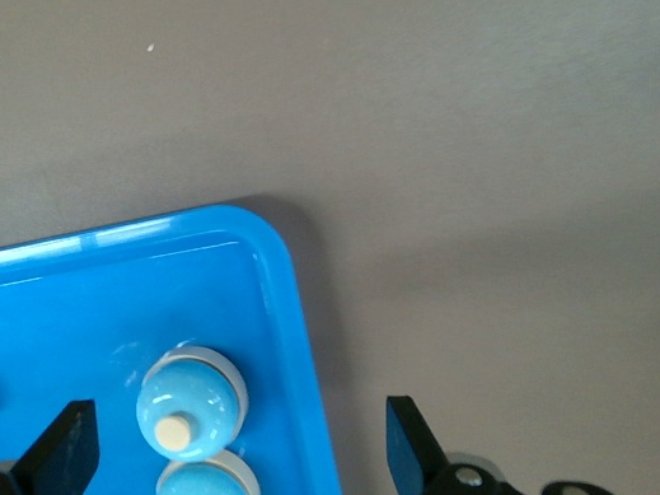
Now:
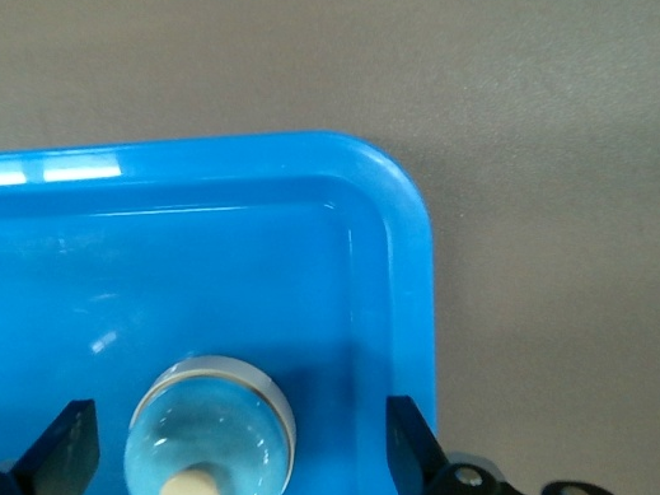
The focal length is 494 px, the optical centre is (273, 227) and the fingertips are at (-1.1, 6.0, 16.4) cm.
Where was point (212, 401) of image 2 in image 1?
[184, 375]
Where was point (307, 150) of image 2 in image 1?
[209, 218]
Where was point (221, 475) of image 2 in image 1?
[191, 417]
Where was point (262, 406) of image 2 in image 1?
[215, 374]
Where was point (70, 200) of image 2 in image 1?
[85, 261]
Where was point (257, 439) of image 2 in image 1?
[212, 394]
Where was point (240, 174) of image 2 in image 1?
[176, 237]
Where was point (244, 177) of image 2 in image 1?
[178, 238]
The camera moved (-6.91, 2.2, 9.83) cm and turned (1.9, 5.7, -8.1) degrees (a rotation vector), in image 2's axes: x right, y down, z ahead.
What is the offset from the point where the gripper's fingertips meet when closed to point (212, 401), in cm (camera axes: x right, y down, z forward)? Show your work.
Same point in image 1: (184, 375)
Lens distortion: small
With the camera's turn undone = (184, 375) rotated by (-1.9, -5.7, 8.1) degrees = (109, 379)
Parallax in x = 109 − 212 = -103 px
Pixels from centre = 109 − 273 = -164 px
Depth = (focal length × move right − pixels from centre × move ahead) ÷ parallax = (494 × (-6.91) − (-164) × 9.83) ÷ (-103) = (-3413.54 − (-1612.12)) ÷ (-103) = -1801.42 ÷ (-103) = 17.5 cm
Right of the camera = (x − centre x) × depth ÷ focal length = (212 − 273) × 17.5 ÷ 494 = -2.2 cm
Down from the camera = (y − centre y) × depth ÷ focal length = (401 − 227) × 17.5 ÷ 494 = 6.2 cm
Offset = (right, down, depth) − fingertips = (-2.2, 6.2, 17.5) − (-1.1, 6.0, 16.4) = (-1.1, 0.2, 1.1) cm
Is that point where the fingertips would close? maybe
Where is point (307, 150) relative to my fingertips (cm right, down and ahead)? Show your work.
Same point in image 1: (209, 218)
Lens distortion: small
With the camera's turn undone = (209, 218) rotated by (-1.9, -5.7, 8.1) degrees = (159, 222)
Parallax in x = 159 − 307 = -148 px
Pixels from centre = 159 − 273 = -114 px
Depth = (focal length × move right − pixels from centre × move ahead) ÷ parallax = (494 × (-6.91) − (-114) × 9.83) ÷ (-148) = (-3413.54 − (-1120.62)) ÷ (-148) = -2292.92 ÷ (-148) = 15.5 cm
Right of the camera = (x − centre x) × depth ÷ focal length = (307 − 273) × 15.5 ÷ 494 = 1.1 cm
Down from the camera = (y − centre y) × depth ÷ focal length = (150 − 227) × 15.5 ÷ 494 = -2.4 cm
Offset = (right, down, depth) − fingertips = (1.1, -2.4, 15.5) − (-1.1, 6.0, 16.4) = (2.2, -8.4, -0.9) cm
Is that point where the fingertips would close? no
